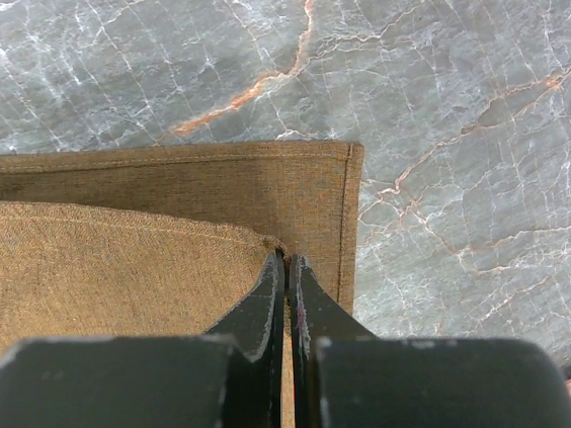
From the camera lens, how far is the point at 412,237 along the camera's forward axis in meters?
0.26

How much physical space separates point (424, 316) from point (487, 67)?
0.17 meters

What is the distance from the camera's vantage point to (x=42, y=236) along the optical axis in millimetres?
209

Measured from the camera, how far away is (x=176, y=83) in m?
0.21

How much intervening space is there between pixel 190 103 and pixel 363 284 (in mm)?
153

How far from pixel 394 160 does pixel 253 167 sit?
8.7 centimetres

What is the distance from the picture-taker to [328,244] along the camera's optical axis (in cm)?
24.4

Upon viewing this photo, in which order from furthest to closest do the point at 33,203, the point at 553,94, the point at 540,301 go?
the point at 540,301 > the point at 553,94 > the point at 33,203

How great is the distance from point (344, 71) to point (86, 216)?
0.532 feet

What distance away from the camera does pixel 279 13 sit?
0.703 feet

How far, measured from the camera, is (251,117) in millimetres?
223

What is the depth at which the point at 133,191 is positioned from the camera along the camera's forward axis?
0.22 meters

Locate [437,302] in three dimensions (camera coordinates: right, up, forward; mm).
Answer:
(105, -60, 269)

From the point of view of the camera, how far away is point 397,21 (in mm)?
226

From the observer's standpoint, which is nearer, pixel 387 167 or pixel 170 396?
pixel 170 396

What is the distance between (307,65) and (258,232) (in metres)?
0.10

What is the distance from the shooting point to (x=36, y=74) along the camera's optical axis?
0.20m

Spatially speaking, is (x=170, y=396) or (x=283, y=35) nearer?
(x=170, y=396)

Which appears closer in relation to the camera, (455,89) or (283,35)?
(283,35)

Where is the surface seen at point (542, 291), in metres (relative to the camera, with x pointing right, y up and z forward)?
(0.187, -0.057, 0.283)

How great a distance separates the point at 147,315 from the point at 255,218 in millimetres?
85

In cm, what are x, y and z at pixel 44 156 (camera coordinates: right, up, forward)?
(-12.7, 3.0, 20.8)

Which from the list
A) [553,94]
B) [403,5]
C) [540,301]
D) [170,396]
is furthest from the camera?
[540,301]
